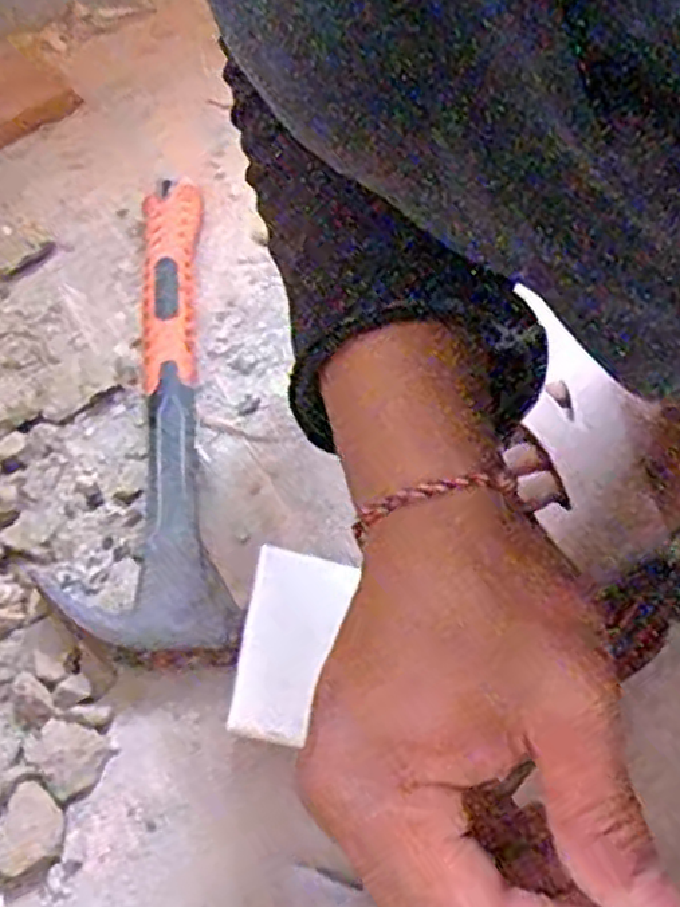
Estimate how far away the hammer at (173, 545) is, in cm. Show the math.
Edge pixels: (167, 179), (215, 659)
Physical size across the line of sight ≈ 26.0 cm
Apparent size = √((215 - 167)² + (659 - 179)²) = 482 px
Focal length ≈ 920 px
Depth = focal length · physical size / apparent size = 920 · 26.0 / 482 = 49.6 cm
